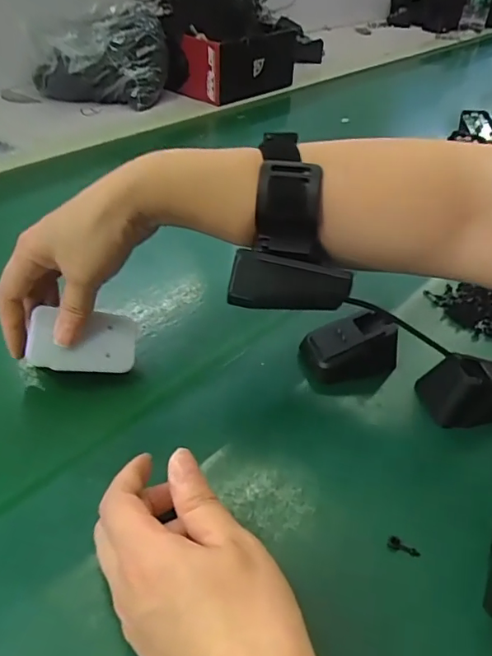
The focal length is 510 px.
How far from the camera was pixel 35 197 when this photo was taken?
22.41 inches

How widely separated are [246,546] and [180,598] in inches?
1.34

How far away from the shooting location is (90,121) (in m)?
0.707

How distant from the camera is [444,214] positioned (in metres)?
0.278

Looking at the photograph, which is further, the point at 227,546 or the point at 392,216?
the point at 392,216

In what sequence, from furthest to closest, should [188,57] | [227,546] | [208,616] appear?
1. [188,57]
2. [227,546]
3. [208,616]

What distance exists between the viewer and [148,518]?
0.214 metres

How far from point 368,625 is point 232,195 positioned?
249mm

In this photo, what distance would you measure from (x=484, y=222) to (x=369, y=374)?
0.456 feet

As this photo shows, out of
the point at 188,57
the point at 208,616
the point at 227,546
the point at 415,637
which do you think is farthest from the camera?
the point at 188,57

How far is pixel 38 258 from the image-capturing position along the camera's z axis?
312 mm

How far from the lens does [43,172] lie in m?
0.576

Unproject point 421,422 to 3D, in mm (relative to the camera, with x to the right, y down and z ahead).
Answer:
(129, 70, 373)

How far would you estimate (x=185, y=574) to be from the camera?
0.191m

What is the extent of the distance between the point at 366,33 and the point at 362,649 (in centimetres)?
131.7

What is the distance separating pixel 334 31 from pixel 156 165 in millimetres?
1127

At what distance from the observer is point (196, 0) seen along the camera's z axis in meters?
0.771

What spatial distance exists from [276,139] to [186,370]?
0.575 feet

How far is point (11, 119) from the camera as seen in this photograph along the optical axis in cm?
68.0

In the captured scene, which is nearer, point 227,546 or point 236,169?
point 227,546

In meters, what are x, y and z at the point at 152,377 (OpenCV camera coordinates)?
(-0.068, 0.036, 0.373)

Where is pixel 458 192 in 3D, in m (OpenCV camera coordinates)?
(0.115, -0.074, 0.275)

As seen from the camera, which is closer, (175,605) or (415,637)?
(175,605)
